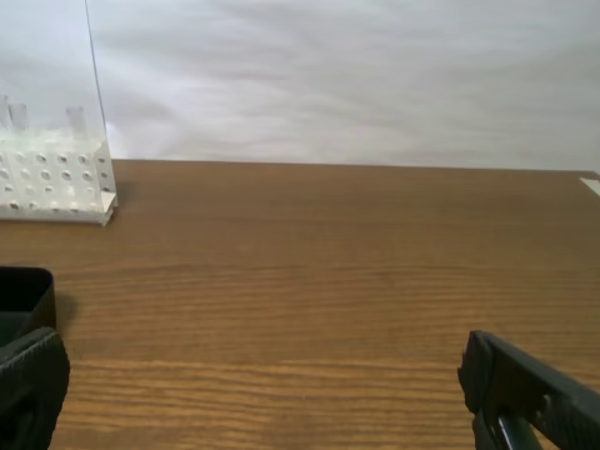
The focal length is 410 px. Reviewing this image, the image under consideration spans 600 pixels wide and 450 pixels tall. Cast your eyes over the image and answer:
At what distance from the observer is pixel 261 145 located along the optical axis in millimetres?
620

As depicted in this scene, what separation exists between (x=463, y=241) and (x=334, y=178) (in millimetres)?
202

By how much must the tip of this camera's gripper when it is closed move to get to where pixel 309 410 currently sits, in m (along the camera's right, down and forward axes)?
(0.014, 0.095, 0.178)

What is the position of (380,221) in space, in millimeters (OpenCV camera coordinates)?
(97, -4, 509)

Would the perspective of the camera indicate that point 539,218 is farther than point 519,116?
No

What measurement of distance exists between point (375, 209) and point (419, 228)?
0.198 feet

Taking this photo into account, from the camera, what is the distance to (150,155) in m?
0.604

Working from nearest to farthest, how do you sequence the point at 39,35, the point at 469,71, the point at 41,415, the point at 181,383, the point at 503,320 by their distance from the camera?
1. the point at 41,415
2. the point at 181,383
3. the point at 503,320
4. the point at 39,35
5. the point at 469,71

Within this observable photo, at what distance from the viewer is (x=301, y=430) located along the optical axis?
0.859ft

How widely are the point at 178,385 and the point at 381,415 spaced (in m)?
0.141

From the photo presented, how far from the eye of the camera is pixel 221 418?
0.861 feet

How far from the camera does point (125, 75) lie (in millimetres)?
542

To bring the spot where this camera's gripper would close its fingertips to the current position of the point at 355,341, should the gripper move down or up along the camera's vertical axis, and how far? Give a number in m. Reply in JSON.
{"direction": "down", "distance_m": 0.065}

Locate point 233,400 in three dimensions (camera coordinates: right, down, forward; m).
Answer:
(-0.046, 0.120, 0.274)

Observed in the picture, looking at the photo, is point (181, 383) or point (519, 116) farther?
point (519, 116)

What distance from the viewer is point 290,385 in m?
0.291

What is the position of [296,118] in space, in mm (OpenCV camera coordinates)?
(-6, -157, 605)

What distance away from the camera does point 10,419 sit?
7.3 centimetres

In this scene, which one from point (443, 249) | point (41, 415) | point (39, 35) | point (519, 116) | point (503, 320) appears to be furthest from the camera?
point (519, 116)

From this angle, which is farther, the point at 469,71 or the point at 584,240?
the point at 469,71

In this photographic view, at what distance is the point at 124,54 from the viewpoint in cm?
52.9

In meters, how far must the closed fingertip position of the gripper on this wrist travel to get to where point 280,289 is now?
0.286

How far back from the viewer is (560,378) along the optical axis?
0.076 m

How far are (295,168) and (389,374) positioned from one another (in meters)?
0.380

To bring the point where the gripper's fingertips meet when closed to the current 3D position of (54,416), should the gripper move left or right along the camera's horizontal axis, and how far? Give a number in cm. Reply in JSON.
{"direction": "left", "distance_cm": 4.7}

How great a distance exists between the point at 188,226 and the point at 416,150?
386mm

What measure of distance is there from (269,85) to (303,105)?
0.057 m
